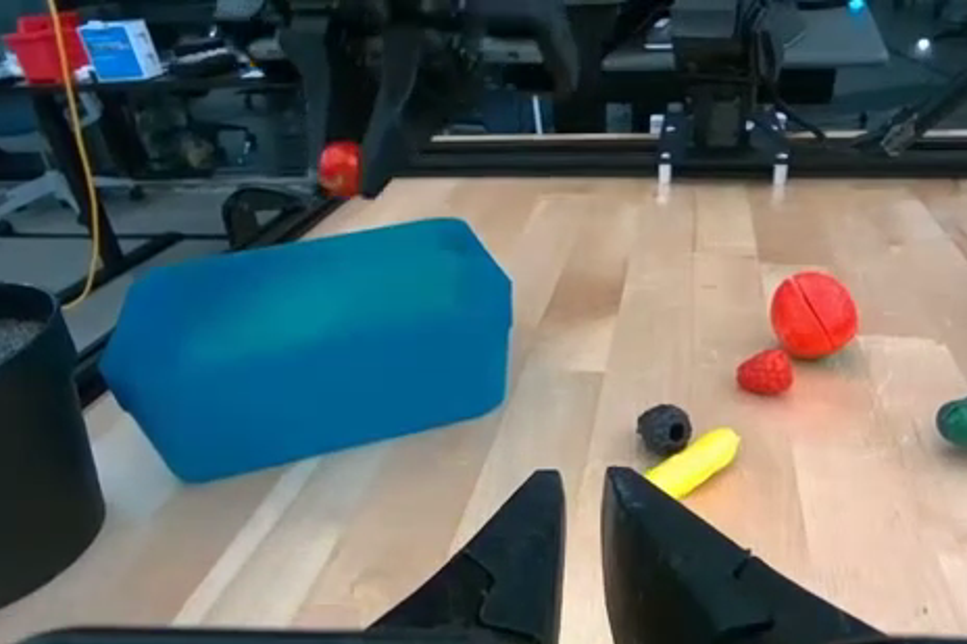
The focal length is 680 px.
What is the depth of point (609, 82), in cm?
93.6
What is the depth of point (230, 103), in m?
3.441
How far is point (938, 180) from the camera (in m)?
0.606
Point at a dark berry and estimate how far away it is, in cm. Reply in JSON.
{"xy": [678, 442], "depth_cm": 30.3}
